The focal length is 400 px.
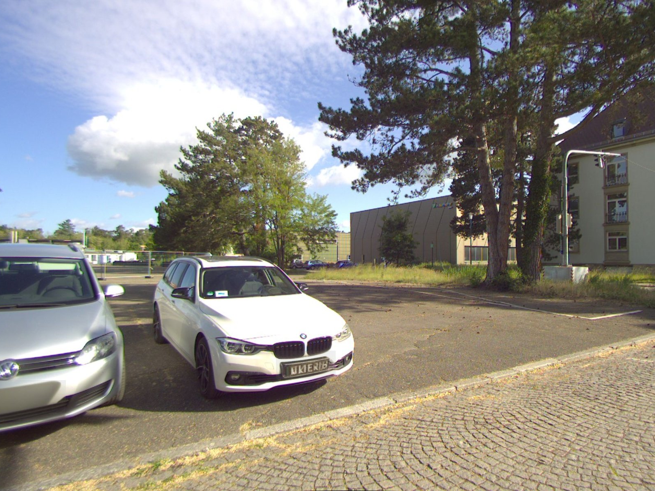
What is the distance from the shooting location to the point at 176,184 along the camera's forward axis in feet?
149

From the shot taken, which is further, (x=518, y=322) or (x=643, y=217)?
(x=643, y=217)

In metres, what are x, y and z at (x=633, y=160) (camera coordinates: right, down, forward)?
(28.32, -7.60, 35.74)

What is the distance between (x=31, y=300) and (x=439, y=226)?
56729 mm

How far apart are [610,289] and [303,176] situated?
38.2 m

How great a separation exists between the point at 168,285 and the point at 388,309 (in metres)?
5.57

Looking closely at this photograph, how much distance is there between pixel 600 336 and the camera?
7347 mm

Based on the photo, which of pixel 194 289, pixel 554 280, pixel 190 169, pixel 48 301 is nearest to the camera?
pixel 48 301

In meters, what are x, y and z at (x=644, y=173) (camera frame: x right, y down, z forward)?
(28.74, -6.30, 34.93)

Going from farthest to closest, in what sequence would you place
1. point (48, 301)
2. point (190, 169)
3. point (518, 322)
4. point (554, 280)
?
point (190, 169) → point (554, 280) → point (518, 322) → point (48, 301)

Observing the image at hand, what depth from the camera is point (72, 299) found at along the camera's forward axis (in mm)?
4243

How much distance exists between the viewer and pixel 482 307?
1059 cm

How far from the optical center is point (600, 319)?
8.92m

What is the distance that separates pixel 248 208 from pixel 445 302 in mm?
35390

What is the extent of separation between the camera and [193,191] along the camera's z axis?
5111cm

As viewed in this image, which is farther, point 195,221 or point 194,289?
point 195,221

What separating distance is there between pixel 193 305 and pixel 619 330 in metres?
8.08

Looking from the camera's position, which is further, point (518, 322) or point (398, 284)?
point (398, 284)

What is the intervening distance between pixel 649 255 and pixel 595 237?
194 inches

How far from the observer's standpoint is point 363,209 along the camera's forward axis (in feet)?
243

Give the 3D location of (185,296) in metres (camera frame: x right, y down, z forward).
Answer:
(-1.86, 0.64, 5.42)

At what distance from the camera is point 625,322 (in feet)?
28.1

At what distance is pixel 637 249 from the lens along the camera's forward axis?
116 feet
